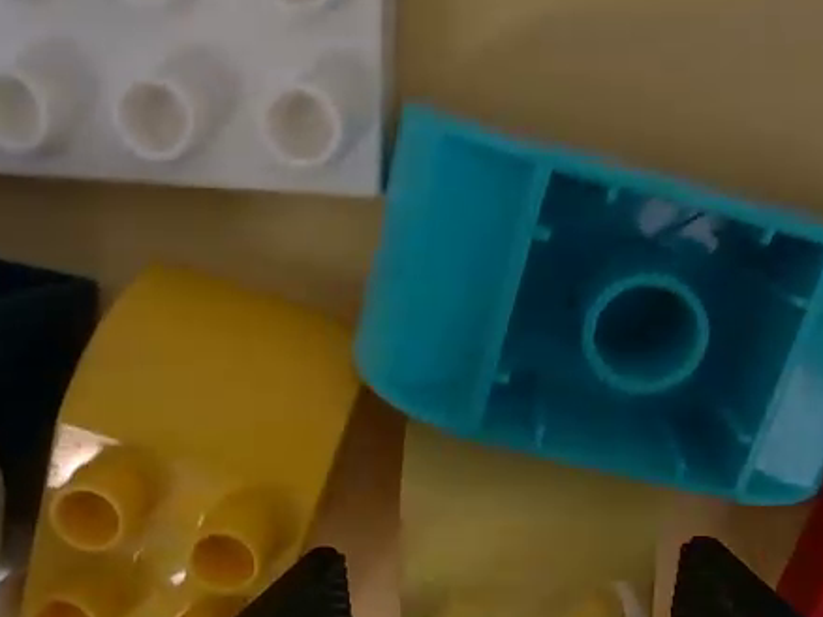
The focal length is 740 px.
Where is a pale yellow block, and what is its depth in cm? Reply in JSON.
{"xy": [530, 525], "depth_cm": 8.3}
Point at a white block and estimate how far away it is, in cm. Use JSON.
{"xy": [215, 47], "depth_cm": 8.2}
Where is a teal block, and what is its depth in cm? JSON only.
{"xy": [645, 332], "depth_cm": 8.4}
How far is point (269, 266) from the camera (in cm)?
10.1
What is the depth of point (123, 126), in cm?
8.1
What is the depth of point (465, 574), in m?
0.08
